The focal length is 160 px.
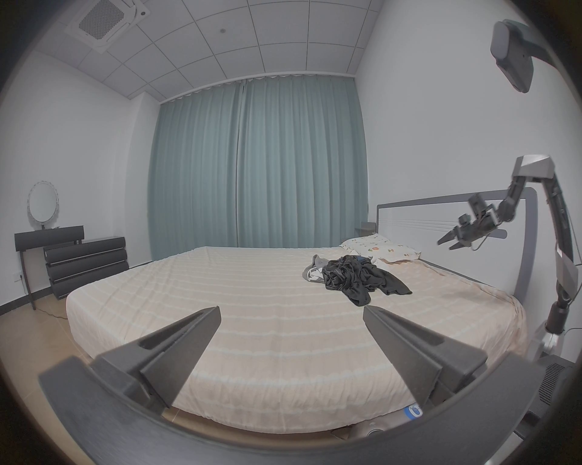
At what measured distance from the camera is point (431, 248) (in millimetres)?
813

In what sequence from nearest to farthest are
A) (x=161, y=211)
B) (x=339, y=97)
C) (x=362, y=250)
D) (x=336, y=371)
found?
(x=336, y=371) < (x=362, y=250) < (x=339, y=97) < (x=161, y=211)

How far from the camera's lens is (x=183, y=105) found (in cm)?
184.6

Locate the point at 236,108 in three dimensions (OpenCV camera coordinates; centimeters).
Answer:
(-76.8, -177.9, 182.7)

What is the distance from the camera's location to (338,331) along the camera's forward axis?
39.6 centimetres

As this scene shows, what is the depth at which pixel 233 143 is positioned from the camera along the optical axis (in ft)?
6.170

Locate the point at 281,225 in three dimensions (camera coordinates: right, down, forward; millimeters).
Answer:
(-102, -92, 1964)

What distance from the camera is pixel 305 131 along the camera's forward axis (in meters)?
1.833

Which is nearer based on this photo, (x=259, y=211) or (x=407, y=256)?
(x=407, y=256)

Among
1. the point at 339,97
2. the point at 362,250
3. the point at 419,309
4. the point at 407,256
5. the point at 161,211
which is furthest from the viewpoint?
the point at 161,211

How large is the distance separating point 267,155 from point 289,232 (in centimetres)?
102.6

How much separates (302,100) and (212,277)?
2.382 meters

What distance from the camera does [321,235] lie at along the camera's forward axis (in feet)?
6.431

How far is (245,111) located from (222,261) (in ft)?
6.748

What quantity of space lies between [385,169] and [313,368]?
1.751 meters

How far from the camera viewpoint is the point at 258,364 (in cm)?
28.8

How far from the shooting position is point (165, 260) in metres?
1.046

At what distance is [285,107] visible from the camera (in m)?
1.805

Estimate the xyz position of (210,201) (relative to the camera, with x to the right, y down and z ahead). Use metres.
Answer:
(-1.072, -0.423, 1.970)

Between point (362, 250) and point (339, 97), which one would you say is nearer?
point (362, 250)

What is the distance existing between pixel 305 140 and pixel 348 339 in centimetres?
209.2

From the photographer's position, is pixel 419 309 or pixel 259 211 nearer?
pixel 419 309

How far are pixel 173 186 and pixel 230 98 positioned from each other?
5.191ft
